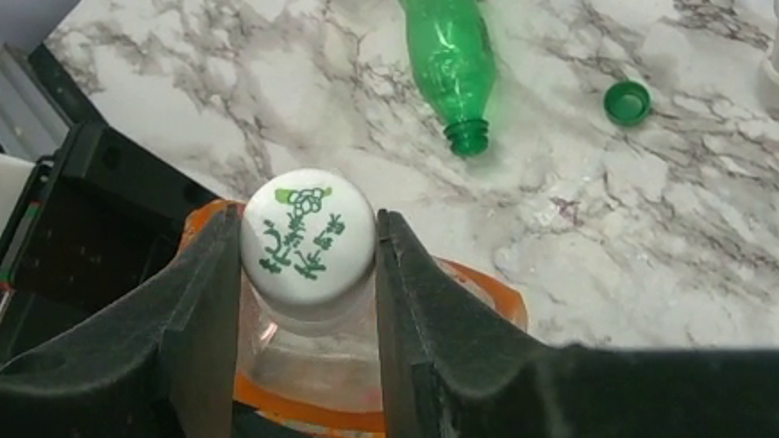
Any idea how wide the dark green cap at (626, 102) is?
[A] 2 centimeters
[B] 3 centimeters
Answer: [B] 3 centimeters
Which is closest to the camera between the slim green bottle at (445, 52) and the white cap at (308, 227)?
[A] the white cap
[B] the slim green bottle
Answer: [A] the white cap
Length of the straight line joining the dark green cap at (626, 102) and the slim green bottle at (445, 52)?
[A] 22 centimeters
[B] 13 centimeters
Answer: [B] 13 centimeters
